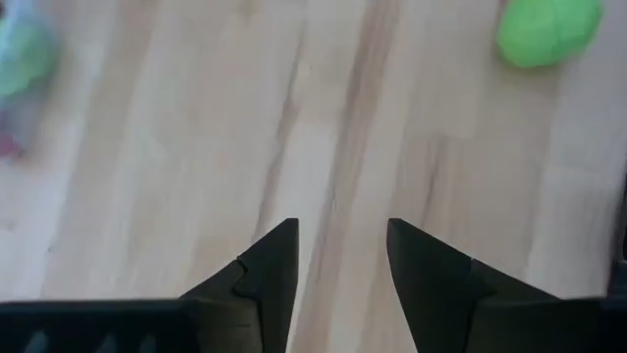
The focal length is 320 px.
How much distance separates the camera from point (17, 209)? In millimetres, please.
300 millimeters
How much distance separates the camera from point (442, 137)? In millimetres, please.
224 millimeters
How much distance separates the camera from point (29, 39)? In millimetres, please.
277 millimeters
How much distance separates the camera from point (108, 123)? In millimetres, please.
289 millimeters
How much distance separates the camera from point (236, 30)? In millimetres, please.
272 millimeters
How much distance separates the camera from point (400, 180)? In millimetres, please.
227 millimeters
